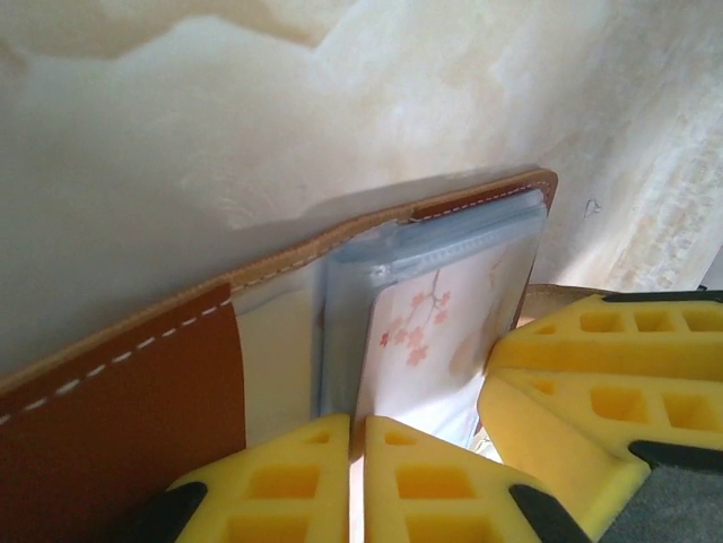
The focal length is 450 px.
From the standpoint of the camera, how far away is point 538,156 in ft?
0.386

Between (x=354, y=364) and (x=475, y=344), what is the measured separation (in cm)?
4.0

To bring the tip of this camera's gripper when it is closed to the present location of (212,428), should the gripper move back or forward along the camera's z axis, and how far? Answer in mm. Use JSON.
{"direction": "back", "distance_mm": 23}

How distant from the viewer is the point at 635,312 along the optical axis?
11.7 cm

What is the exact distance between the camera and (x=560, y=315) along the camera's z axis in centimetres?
12.4

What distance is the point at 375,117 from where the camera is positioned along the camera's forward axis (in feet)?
0.244

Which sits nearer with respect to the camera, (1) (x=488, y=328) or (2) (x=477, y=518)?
(2) (x=477, y=518)

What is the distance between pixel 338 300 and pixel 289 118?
0.032 metres

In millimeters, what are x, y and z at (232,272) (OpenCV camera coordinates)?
(-19, -1, 68)

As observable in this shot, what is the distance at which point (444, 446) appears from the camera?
0.075 meters

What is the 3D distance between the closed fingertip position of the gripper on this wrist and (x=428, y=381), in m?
0.020

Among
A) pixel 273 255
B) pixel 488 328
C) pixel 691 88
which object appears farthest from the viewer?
pixel 691 88

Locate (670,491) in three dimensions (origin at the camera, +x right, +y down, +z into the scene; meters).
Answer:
(0.055, 0.038, 0.077)

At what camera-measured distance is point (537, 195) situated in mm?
115

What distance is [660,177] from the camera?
0.667 ft

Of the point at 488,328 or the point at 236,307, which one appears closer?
the point at 236,307

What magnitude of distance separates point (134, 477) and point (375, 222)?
0.056m

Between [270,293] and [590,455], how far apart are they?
0.067 metres

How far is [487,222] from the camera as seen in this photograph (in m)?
0.098

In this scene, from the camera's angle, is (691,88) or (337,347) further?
(691,88)

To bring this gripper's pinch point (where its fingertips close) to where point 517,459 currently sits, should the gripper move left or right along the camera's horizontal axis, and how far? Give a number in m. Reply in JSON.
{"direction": "right", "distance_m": 0.037}

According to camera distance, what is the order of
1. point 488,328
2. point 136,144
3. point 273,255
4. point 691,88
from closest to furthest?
point 136,144 → point 273,255 → point 488,328 → point 691,88

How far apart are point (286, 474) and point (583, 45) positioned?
0.117m

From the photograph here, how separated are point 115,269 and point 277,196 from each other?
0.082 feet

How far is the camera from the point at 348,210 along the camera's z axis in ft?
0.262

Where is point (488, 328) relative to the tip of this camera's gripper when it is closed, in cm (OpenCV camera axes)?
(3.3, -2.1, 1.9)

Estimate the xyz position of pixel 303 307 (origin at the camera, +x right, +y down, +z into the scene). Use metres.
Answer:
(-0.009, 0.006, 0.079)
